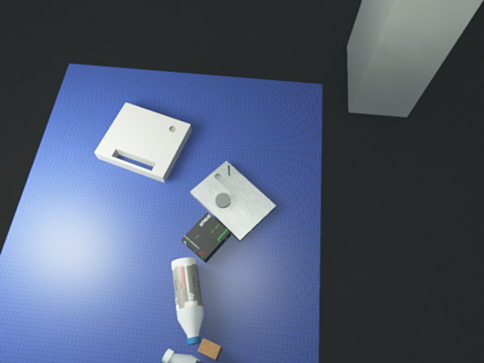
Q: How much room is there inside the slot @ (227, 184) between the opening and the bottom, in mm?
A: 11 millimetres
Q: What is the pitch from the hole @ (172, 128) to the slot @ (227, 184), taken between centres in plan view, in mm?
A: 223 millimetres
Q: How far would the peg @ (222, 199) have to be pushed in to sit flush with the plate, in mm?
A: 10 millimetres
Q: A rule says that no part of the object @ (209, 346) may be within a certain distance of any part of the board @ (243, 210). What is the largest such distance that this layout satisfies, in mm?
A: 244 millimetres
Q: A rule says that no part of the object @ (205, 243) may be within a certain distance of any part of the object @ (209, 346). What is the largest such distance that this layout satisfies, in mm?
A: 177 millimetres
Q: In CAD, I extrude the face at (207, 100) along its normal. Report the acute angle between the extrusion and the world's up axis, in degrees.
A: 0 degrees
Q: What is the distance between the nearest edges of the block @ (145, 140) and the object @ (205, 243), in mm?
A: 153 millimetres
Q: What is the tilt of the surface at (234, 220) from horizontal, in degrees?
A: 0 degrees
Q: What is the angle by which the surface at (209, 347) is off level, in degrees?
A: 0 degrees
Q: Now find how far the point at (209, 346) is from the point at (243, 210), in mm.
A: 339 millimetres
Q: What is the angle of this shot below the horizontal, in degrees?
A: 64 degrees
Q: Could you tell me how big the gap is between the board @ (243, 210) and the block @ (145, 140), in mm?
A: 79 millimetres
